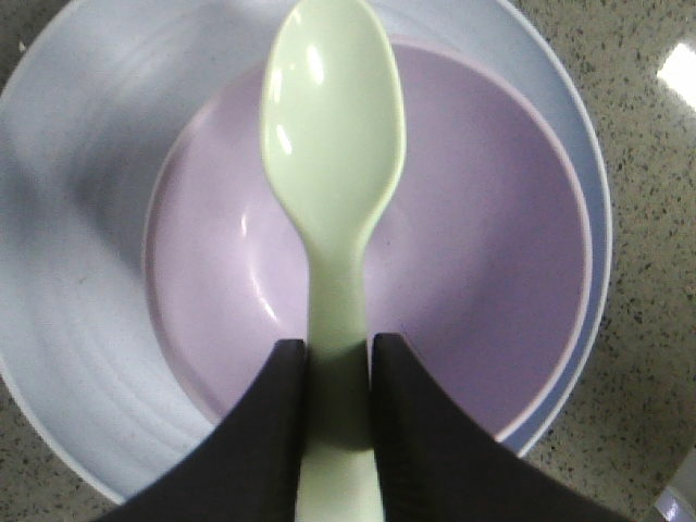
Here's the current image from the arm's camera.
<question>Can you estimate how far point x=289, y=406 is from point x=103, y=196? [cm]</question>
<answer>roughly 14 cm</answer>
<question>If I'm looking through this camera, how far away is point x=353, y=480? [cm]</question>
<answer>Estimated at 10 cm.</answer>
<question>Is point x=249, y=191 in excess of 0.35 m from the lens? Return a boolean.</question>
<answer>False</answer>
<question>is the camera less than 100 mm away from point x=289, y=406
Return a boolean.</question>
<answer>True</answer>
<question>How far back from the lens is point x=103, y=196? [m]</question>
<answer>0.20 m, roughly.</answer>
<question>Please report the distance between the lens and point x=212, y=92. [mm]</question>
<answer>207 mm or so.</answer>
